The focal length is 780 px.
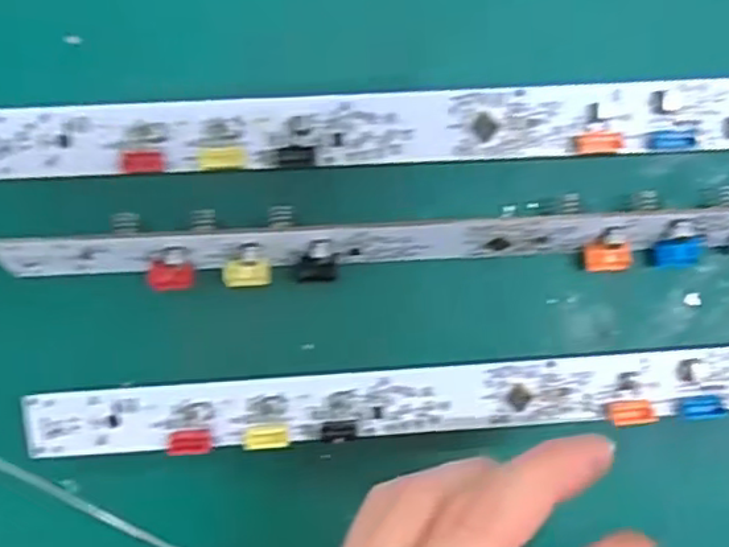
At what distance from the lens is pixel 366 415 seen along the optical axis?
0.827 feet

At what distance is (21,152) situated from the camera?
0.838 ft

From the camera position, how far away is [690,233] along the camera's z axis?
0.244 metres

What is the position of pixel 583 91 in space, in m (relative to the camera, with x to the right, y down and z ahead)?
(0.068, -0.056, 0.249)

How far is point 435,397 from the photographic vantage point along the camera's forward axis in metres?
0.252

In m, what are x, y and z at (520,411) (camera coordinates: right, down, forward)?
(0.051, 0.045, 0.250)

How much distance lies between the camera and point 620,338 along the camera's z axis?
0.847 ft

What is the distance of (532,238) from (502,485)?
0.293 ft

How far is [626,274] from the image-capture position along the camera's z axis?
25.7cm

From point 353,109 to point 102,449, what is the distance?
137 mm

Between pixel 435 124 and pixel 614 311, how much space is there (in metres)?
0.085

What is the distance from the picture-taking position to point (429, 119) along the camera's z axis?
0.250 metres

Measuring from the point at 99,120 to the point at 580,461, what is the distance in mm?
179

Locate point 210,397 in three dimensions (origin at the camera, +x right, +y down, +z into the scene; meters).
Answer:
(-0.050, 0.040, 0.253)

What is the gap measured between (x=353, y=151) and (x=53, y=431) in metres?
0.133

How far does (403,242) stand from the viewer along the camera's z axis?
25.2 cm

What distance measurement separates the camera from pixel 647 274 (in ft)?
0.841

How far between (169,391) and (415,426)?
0.081 meters
